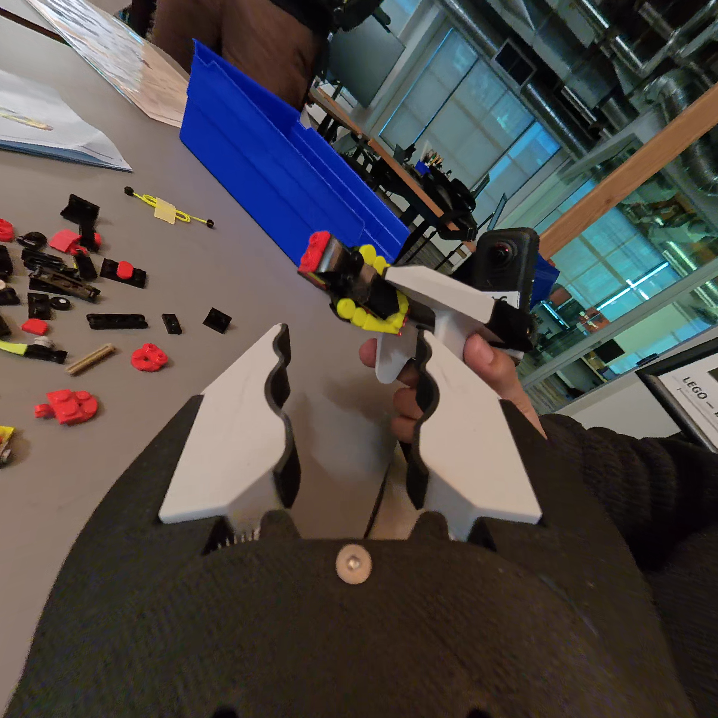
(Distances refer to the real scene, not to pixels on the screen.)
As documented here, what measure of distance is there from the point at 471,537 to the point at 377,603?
30mm

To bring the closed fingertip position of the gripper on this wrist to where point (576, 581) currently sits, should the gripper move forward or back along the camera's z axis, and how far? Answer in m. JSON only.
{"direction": "back", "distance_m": 0.101}

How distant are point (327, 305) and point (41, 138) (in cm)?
26.8

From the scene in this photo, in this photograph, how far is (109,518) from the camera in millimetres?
60

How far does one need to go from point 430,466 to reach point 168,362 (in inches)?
7.25

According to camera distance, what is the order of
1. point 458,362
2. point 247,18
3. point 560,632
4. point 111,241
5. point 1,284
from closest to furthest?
point 560,632 → point 458,362 → point 1,284 → point 111,241 → point 247,18

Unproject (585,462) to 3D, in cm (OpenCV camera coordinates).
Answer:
(20.0, 9.2, 26.7)

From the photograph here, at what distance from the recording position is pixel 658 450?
0.915ft

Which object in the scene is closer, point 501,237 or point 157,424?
point 157,424

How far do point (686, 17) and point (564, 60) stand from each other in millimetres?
1261

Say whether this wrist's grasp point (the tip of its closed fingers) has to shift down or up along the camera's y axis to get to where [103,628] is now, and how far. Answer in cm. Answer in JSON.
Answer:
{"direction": "down", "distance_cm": 5.6}

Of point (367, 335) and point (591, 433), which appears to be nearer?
point (591, 433)

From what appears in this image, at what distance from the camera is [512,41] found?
439.8 cm

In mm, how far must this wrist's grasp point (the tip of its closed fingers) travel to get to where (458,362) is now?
60

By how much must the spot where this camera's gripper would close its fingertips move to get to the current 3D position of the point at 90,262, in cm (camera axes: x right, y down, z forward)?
(-17.0, -4.7, 3.8)

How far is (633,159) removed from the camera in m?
2.046

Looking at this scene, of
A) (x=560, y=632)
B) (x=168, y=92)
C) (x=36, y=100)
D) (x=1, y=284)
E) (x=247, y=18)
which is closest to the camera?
(x=560, y=632)

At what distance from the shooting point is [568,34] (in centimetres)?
351.3

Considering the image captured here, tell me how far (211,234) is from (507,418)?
32.5 cm

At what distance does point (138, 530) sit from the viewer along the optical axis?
5.8 centimetres

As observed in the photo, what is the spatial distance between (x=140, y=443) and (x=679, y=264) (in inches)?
248.60

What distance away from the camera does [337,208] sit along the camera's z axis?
329 mm

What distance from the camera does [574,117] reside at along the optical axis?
445.1 centimetres

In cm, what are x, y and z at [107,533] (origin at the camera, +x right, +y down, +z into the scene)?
(-4.8, 3.3, 5.8)

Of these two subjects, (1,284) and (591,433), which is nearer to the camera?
(1,284)

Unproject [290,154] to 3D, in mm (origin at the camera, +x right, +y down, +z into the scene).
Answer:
(-75, -223, 329)

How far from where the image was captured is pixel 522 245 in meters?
0.229
